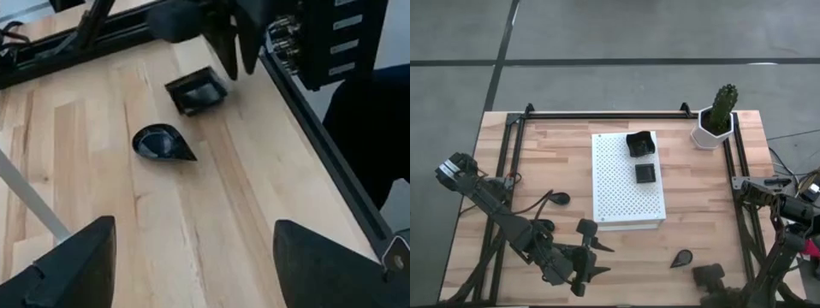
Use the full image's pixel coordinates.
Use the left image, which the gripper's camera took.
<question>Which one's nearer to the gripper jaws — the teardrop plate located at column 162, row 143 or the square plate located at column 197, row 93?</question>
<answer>the teardrop plate</answer>
